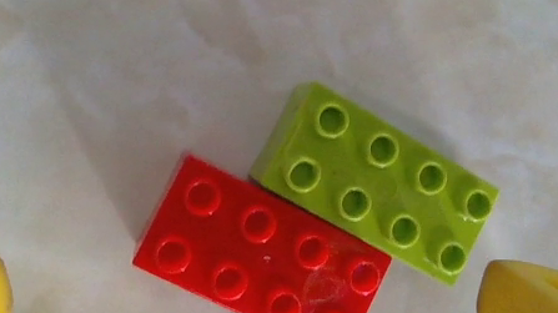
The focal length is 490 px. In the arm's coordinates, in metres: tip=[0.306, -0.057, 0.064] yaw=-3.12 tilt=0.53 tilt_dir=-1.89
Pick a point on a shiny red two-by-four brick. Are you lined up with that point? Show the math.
Shiny red two-by-four brick: at (225, 240)
Where the gripper would land: (219, 243)
Offset right in the picture ≈ 0.001 m
Offset up in the picture ≈ 0.001 m
Picture right, in the arm's axes = (cos(yaw), sin(yaw)) = (cos(-3.12), sin(-3.12)) = (-1.000, -0.022)
Picture up, in the arm's axes = (-sin(yaw), cos(yaw)) = (0.022, -1.000)
Move = offset right × picture right + offset up × picture up = 0.001 × (-1.000, -0.022) + 0.001 × (0.022, -1.000) = (-0.001, -0.001) m
New position = tip + move = (0.306, -0.057) + (-0.001, -0.001) = (0.305, -0.058) m
Length of the move = √((-0.001)² + (-0.001)²) = 0.001 m
Lined up (within 0.02 m)? 0.001 < 0.02, so yes
